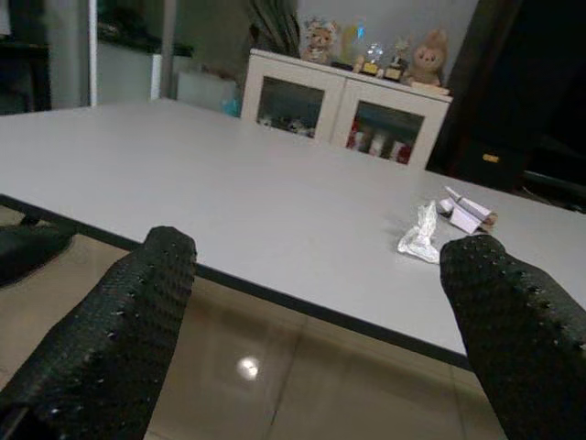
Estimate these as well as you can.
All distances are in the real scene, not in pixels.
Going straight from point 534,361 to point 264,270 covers 306 millimeters.
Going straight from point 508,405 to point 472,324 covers 18 millimeters.
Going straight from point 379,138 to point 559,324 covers 1293 millimeters.
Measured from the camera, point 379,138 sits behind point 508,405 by 1225 millimeters.
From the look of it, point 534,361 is 68 millimeters from the camera.
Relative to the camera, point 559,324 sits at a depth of 64 millimeters.
